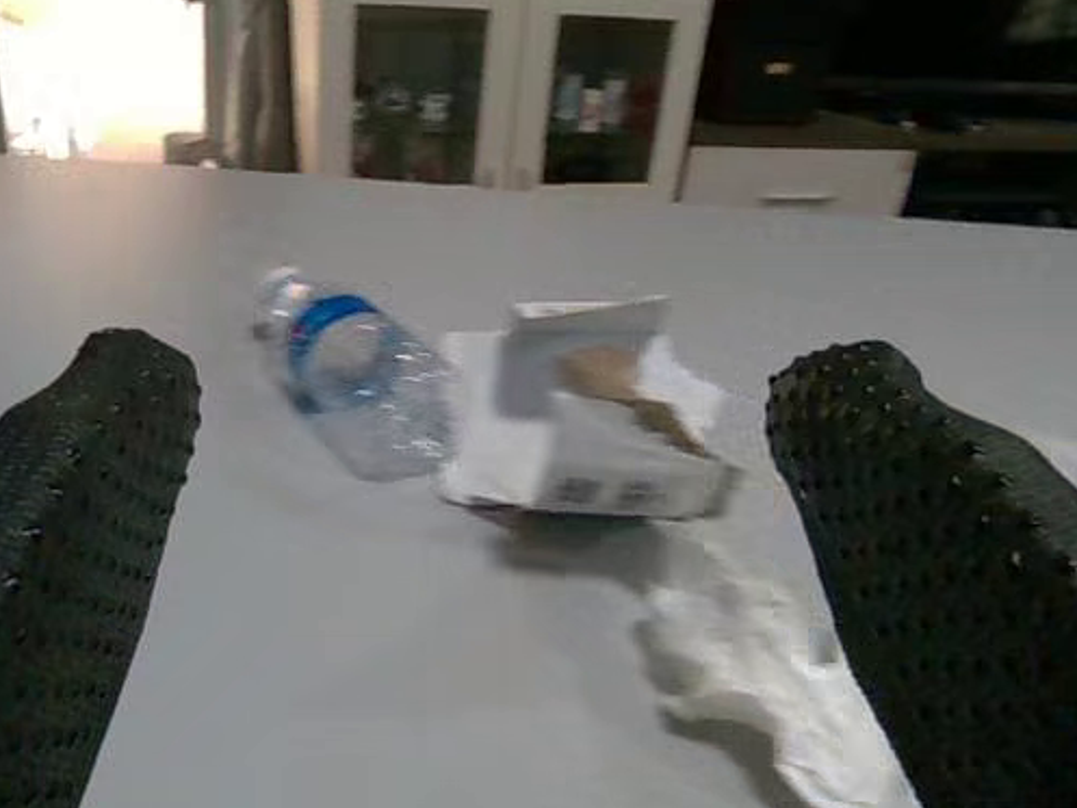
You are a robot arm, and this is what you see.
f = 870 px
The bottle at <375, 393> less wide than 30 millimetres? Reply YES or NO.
NO
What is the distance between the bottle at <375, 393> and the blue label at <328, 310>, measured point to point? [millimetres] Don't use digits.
forty-eight millimetres
